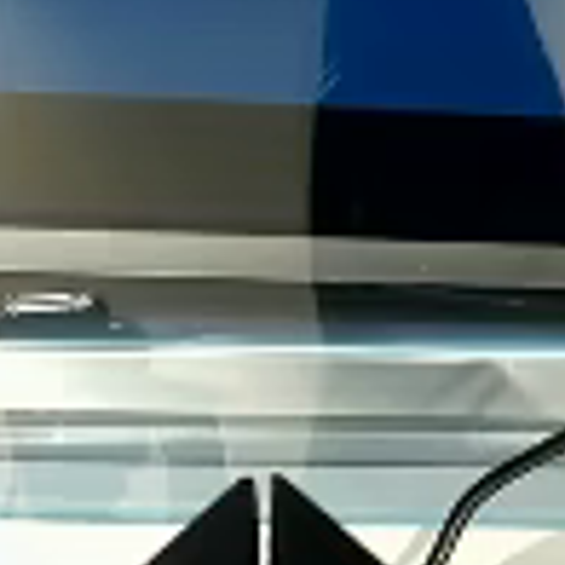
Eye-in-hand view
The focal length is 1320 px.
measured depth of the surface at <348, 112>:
38.5 cm
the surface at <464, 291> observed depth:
40.6 cm
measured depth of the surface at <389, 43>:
38.5 cm
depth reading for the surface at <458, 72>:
38.7 cm
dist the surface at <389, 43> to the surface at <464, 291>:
7.8 cm
